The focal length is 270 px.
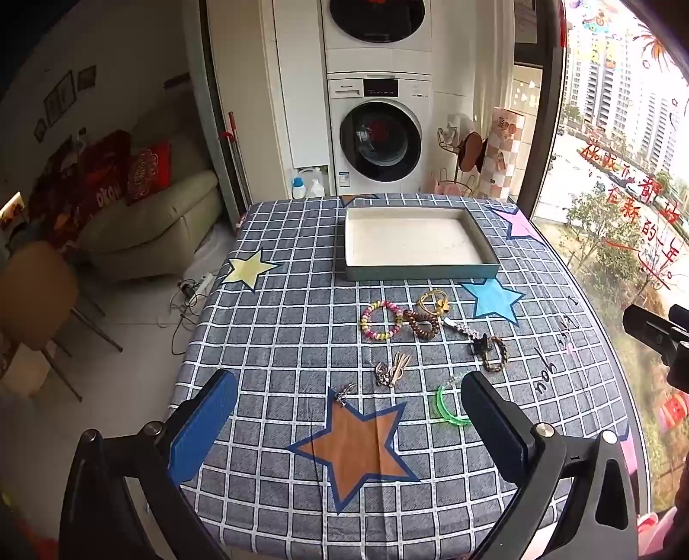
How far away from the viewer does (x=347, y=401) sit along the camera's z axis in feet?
1.045

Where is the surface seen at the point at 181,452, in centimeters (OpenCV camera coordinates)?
(-5.2, 5.3, 5.9)

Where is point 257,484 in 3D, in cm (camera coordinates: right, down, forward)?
(-10.7, 24.4, 23.9)

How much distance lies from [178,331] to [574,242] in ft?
7.047

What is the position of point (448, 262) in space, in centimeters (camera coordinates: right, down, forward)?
(20.1, -3.5, 48.8)

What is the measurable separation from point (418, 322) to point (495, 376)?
146 mm

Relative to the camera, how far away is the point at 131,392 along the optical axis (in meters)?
0.858

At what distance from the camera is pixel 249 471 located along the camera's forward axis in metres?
0.250

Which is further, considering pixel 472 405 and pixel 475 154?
pixel 475 154

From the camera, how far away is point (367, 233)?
0.571m

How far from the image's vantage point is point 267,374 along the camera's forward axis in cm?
35.0

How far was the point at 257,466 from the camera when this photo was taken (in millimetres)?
256

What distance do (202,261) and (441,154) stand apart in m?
1.617

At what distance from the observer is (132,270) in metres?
1.149

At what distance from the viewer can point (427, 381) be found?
0.329 meters

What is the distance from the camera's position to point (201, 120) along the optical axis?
1.055 metres

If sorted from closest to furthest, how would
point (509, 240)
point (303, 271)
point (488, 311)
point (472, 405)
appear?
point (472, 405) → point (488, 311) → point (303, 271) → point (509, 240)

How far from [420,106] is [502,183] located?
0.648 meters

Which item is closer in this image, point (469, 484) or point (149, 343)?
point (469, 484)

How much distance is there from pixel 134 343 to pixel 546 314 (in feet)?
5.358

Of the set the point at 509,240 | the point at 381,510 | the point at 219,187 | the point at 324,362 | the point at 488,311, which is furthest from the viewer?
the point at 219,187

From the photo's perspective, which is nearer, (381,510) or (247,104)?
(381,510)

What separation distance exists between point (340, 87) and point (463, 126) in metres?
0.721
